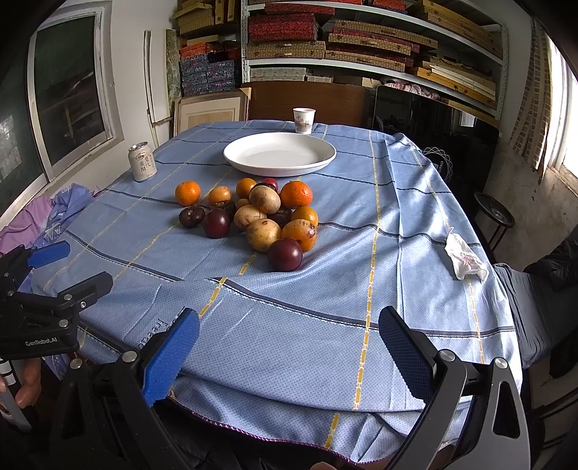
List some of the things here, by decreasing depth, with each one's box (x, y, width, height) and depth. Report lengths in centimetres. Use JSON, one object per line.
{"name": "wooden picture frame", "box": [174, 87, 77, 49], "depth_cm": 130.6}
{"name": "white paper cup", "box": [293, 108, 23, 26], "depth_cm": 62.3}
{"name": "white oval plate", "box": [223, 132, 113, 45], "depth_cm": 51.4}
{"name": "white beverage can", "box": [128, 141, 29, 41], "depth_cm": 41.9}
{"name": "brown potato", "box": [233, 205, 34, 25], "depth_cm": 28.8}
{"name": "brown potato", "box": [249, 185, 32, 29], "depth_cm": 28.3}
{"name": "brown potato", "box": [246, 219, 35, 33], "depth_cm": 26.7}
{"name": "crumpled white tissue", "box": [445, 227, 44, 54], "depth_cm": 25.4}

